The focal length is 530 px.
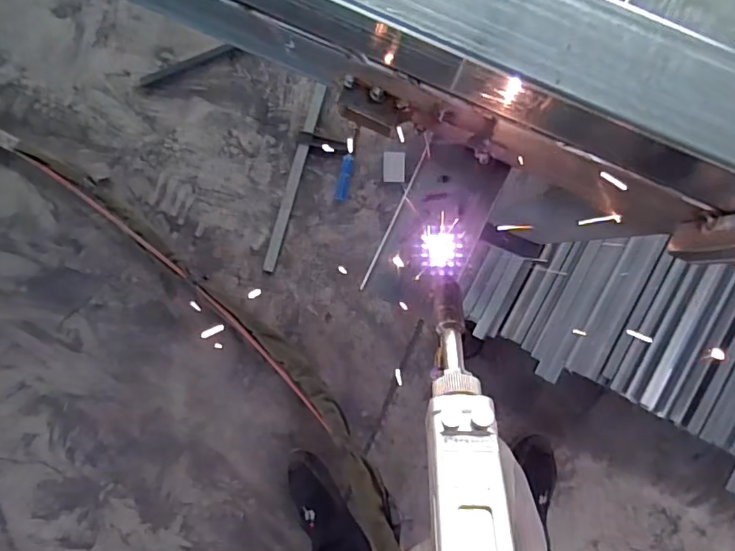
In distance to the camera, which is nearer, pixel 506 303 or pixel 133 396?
pixel 506 303

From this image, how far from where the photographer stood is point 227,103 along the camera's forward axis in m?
1.097

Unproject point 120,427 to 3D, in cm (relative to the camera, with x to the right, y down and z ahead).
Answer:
(-50.7, 31.2, 109.4)

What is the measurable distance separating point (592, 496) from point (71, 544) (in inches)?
42.06

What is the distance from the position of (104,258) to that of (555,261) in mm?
887

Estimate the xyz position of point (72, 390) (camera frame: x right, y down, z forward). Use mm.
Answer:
(-602, 236, 1087)

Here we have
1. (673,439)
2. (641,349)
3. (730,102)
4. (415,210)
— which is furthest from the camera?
(673,439)

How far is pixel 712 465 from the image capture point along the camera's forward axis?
3.467ft

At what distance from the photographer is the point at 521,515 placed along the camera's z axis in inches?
10.35

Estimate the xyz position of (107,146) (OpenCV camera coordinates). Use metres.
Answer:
(-0.531, -0.265, 1.088)

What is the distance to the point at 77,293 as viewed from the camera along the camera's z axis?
1.087 meters

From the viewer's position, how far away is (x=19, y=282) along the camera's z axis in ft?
3.597

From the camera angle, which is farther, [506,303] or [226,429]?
[226,429]

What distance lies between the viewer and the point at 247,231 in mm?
1082

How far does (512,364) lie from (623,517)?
37.4cm

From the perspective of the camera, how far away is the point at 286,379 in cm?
103.7

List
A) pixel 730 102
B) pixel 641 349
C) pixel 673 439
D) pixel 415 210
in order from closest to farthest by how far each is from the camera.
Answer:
pixel 730 102 < pixel 415 210 < pixel 641 349 < pixel 673 439

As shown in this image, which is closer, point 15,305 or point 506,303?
point 506,303

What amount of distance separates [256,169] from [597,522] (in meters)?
0.985

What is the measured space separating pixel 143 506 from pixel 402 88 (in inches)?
41.96

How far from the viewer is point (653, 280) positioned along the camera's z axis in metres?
0.960

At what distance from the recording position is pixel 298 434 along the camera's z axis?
1055 millimetres

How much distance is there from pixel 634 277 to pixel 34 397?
1198 mm
